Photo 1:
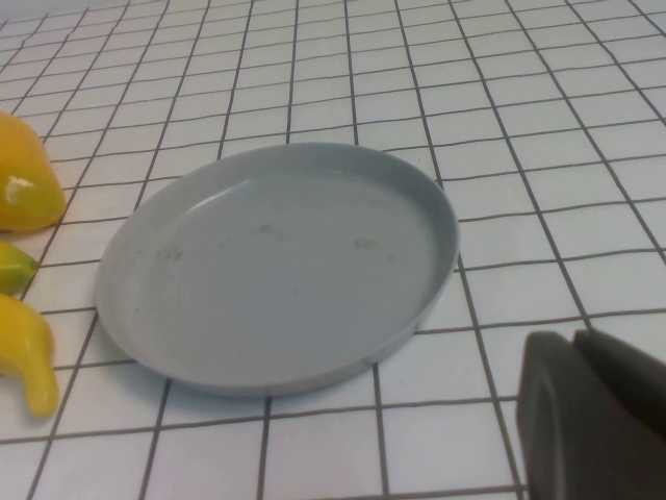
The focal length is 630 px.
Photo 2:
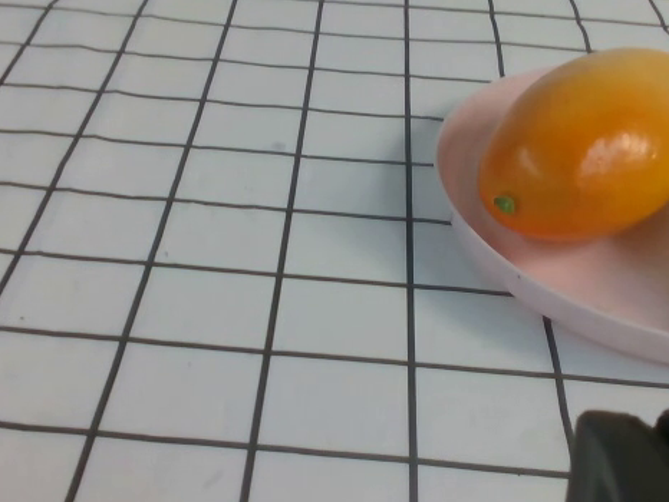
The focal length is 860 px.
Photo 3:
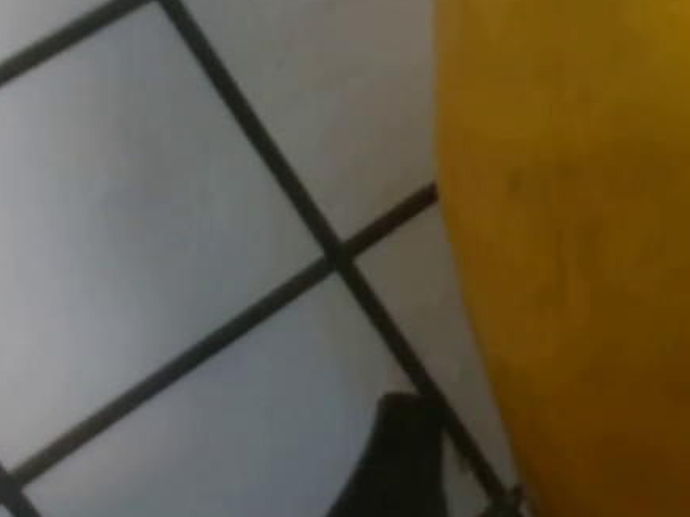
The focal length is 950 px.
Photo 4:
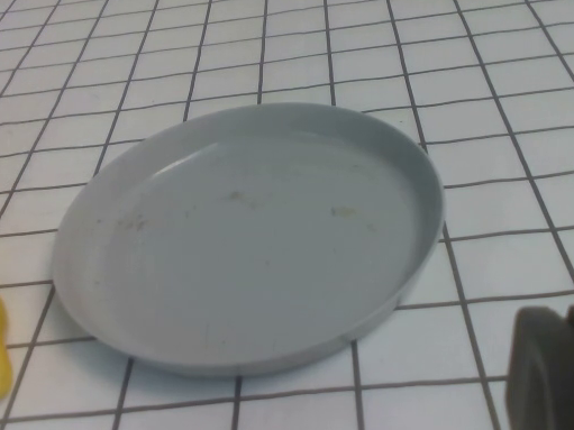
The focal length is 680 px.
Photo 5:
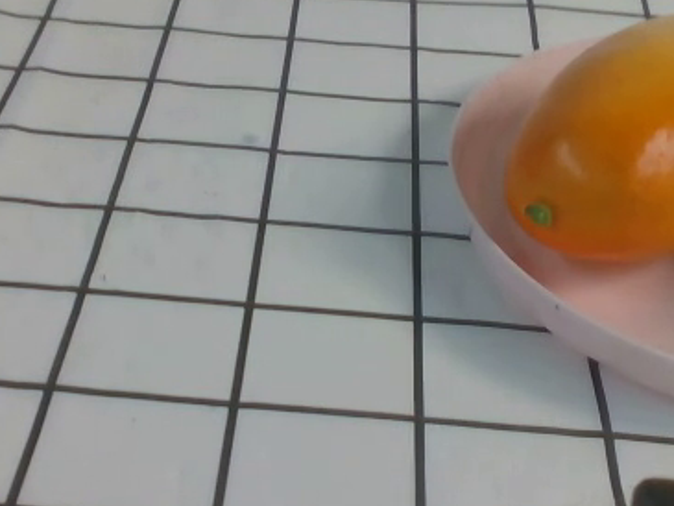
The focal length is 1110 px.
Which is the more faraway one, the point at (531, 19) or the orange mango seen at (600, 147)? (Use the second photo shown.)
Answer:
point at (531, 19)
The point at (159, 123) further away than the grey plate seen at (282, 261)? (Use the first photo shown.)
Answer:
yes
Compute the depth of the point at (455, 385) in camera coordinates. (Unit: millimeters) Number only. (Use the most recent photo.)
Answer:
298
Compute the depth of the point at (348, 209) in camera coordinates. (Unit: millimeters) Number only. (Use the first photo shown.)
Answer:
396
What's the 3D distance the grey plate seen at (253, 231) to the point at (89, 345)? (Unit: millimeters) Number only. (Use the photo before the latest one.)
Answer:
101
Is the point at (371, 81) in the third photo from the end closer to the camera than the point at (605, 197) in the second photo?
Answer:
yes
